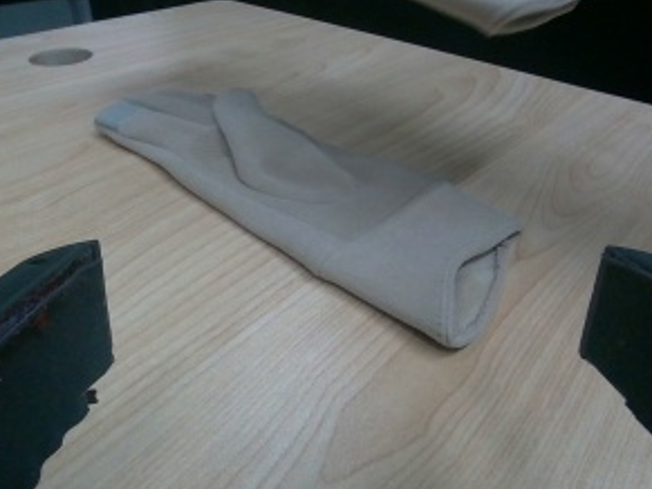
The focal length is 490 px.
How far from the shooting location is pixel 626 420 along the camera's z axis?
0.152 metres

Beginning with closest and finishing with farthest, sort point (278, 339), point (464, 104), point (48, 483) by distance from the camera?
1. point (48, 483)
2. point (278, 339)
3. point (464, 104)

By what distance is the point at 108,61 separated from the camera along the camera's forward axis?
0.388m

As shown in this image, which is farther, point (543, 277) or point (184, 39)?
point (184, 39)

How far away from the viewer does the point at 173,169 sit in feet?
0.812

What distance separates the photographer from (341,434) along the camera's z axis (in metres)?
0.142

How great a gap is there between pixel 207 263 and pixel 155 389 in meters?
0.062

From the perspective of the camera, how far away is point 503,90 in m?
0.372

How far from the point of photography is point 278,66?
0.396m

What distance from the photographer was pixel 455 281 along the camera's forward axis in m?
0.196

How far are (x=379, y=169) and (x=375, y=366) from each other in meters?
0.134

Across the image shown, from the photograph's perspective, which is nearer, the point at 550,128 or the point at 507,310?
the point at 507,310

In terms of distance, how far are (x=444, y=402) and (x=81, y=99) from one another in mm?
306

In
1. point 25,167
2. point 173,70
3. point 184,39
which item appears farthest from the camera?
point 184,39

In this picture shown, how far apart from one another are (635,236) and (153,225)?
220mm

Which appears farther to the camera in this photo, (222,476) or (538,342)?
(538,342)

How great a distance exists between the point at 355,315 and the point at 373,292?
0.041 feet

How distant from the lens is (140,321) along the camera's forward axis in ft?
0.557

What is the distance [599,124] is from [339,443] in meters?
0.294

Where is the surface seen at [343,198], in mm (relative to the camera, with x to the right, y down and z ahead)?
(8, -23, 243)

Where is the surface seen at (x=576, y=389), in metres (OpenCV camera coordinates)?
(0.080, 0.046, 0.160)

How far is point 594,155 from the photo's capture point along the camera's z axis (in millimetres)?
293

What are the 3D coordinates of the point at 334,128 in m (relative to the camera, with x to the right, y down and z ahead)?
(0.005, -0.072, 0.305)
